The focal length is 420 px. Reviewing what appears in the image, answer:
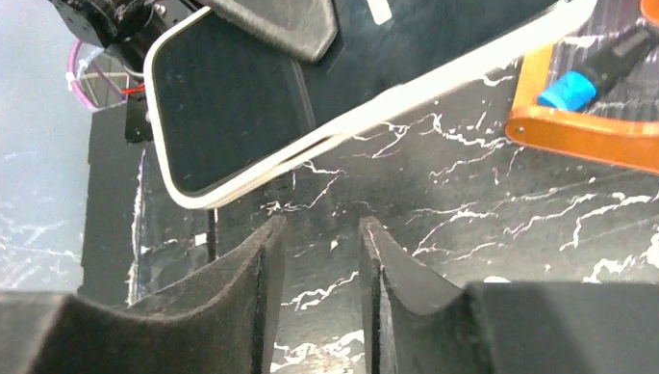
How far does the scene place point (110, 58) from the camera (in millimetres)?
475

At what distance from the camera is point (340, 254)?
0.322 meters

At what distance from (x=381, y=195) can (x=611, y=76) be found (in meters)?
0.191

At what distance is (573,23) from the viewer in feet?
0.356

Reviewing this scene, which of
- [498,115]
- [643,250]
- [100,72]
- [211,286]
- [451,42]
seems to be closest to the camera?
[211,286]

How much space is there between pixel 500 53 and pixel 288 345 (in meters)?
0.255

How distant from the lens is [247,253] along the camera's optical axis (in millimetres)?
108

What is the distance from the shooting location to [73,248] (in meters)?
0.380

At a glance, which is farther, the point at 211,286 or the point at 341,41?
the point at 341,41

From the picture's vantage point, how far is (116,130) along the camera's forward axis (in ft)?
1.402

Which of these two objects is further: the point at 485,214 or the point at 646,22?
the point at 646,22

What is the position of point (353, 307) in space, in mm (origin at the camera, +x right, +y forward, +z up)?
(18, 304, -87)

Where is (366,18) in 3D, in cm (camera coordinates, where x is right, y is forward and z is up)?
(1.2, 13.0, 5.3)

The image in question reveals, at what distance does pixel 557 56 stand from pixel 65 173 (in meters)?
0.469

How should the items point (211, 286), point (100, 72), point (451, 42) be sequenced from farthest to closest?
point (100, 72), point (451, 42), point (211, 286)

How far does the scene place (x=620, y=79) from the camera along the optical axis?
0.305 metres

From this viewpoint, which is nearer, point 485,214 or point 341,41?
point 341,41

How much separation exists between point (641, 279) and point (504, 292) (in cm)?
30.3

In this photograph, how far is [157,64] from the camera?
16.4 cm

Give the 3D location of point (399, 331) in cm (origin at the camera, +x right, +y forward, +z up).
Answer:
(1.3, 7.8, -2.7)

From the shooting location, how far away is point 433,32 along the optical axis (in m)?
0.120

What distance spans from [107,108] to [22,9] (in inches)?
10.31

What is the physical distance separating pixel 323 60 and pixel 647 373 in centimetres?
12.0
